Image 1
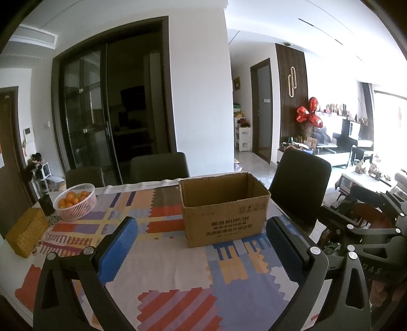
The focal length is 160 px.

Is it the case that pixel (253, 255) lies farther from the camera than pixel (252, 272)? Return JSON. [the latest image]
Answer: {"result": true}
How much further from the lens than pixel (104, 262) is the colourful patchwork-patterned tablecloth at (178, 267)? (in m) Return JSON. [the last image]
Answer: {"result_m": 0.29}
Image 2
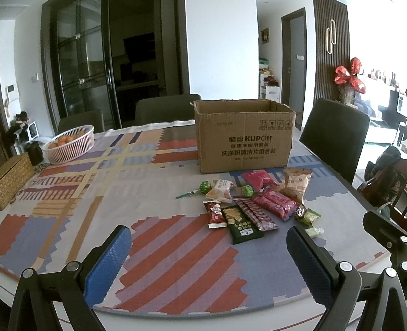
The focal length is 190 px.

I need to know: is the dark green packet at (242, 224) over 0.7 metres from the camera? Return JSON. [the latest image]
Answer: {"result": false}
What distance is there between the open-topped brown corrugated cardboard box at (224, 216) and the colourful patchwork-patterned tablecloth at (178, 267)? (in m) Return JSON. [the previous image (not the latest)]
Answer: {"result_m": 0.18}
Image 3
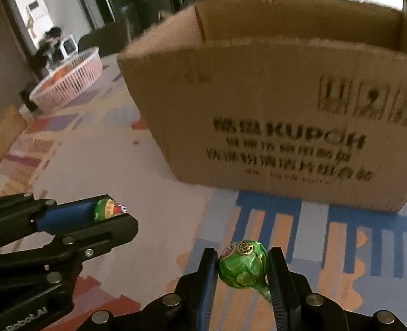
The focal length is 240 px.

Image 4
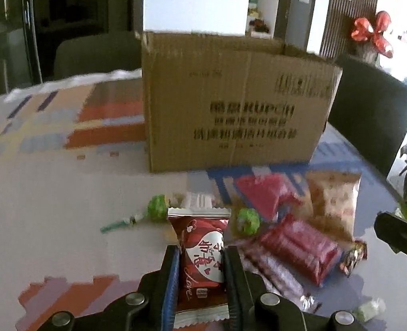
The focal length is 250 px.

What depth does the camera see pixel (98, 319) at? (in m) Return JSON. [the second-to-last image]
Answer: {"result_m": 0.06}
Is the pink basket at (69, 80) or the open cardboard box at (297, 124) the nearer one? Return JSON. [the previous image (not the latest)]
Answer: {"result": "open cardboard box"}
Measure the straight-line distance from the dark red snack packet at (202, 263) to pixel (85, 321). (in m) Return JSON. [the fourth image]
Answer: {"result_m": 0.06}
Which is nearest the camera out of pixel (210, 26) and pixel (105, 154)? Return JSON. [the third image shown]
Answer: {"result": "pixel (210, 26)"}
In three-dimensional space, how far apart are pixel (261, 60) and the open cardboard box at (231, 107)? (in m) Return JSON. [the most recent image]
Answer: {"result_m": 0.06}
